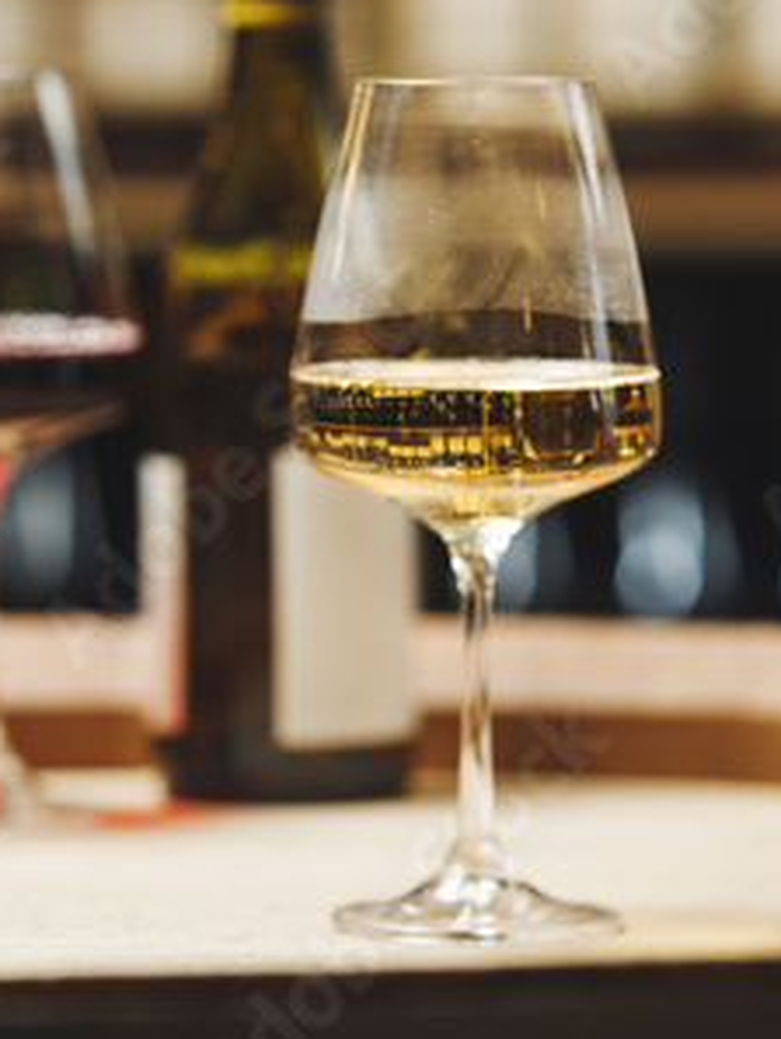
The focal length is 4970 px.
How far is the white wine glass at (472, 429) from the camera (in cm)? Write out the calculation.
Opposite edges: (472, 80), (472, 940)
Physical span ≈ 23.3 cm
Span in pixels = 940 − 80 = 860 px
Depth = focal length × physical span ÷ span in pixels = 4970 × 23.3 ÷ 860 = 134.7 cm
